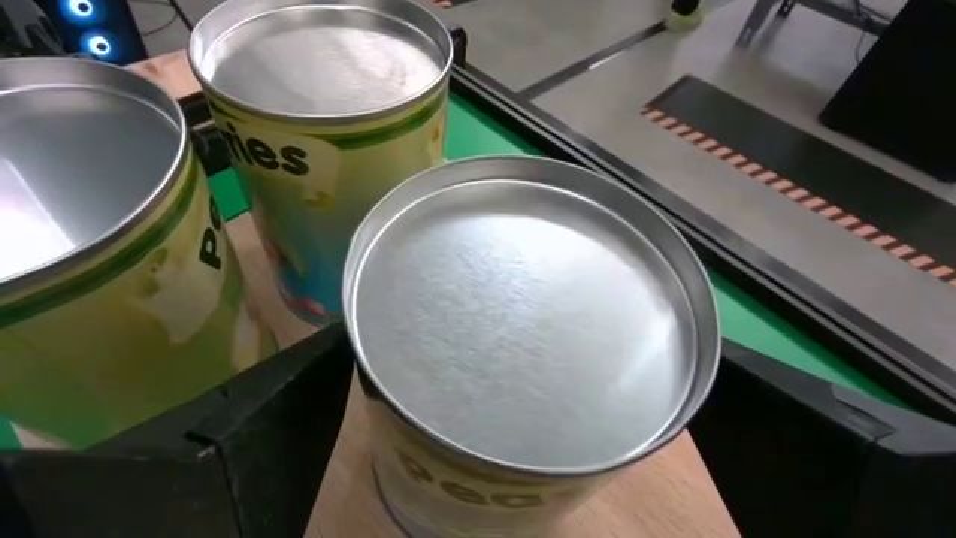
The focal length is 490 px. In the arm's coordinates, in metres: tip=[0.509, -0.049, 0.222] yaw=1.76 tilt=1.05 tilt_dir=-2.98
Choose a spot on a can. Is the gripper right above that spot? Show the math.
Can: at (522, 359)
Where the gripper would land: (524, 349)
Offset right in the picture ≈ -0.003 m
Offset up in the picture ≈ -0.014 m
Picture right, in the arm's axes = (cos(yaw), sin(yaw)) = (cos(1.76), sin(1.76)) = (-0.188, 0.982)
Picture up, in the arm's axes = (-sin(yaw), cos(yaw)) = (-0.982, -0.188)
Move = offset right × picture right + offset up × picture up = -0.003 × (-0.188, 0.982) + (-0.014) × (-0.982, -0.188) = (0.014, 0.000) m
Target = tip + move = (0.509, -0.049) + (0.014, 0.000) = (0.523, -0.049) m
Length of the move = √(0.014² + 0.000²) = 0.014 m
Lined up (within 0.02 m)? 0.014 < 0.02, so yes
